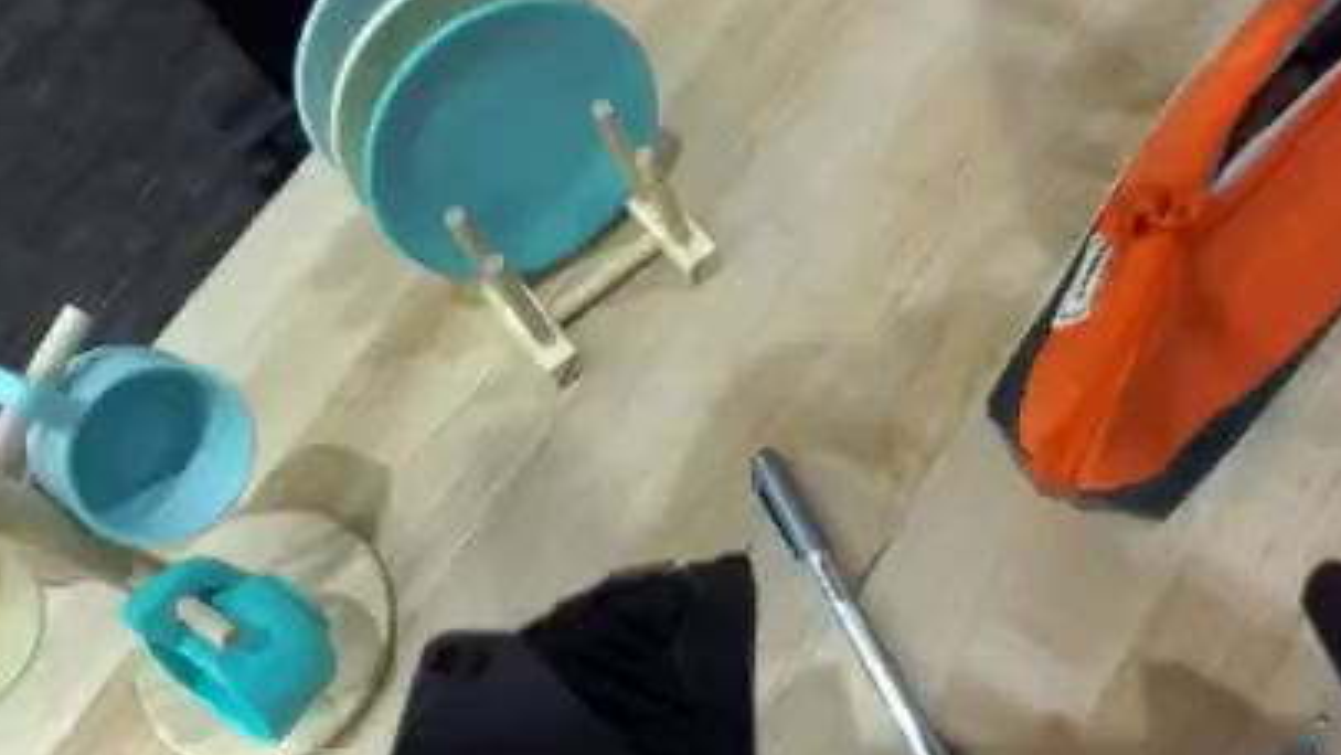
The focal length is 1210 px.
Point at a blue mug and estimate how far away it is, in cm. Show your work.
Location: (140, 428)
Endpoints: (117, 349), (117, 541)
Apparent span = 541 - 349 = 192 px
Physical span ≈ 5.6 cm
Distance = focal length × physical span / apparent span = 1210 × 5.6 / 192 = 35.3 cm
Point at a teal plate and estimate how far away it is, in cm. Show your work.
Location: (485, 147)
Endpoints: (400, 248), (620, 28)
Apparent span = √((620 - 400)² + (248 - 28)²) = 311 px
Physical span ≈ 11.1 cm
Distance = focal length × physical span / apparent span = 1210 × 11.1 / 311 = 43.2 cm
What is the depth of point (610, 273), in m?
0.481
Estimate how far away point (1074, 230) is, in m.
0.467
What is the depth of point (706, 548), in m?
0.448
